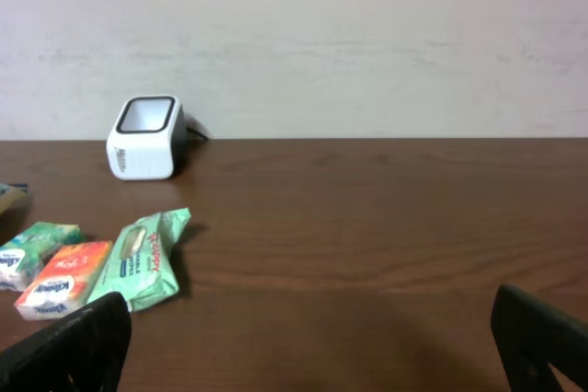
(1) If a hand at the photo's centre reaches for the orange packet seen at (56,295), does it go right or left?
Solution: Left
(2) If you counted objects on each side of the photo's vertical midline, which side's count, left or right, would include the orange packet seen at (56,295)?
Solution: Left
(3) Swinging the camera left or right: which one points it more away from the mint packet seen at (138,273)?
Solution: Right
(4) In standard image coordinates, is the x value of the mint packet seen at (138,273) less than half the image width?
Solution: Yes
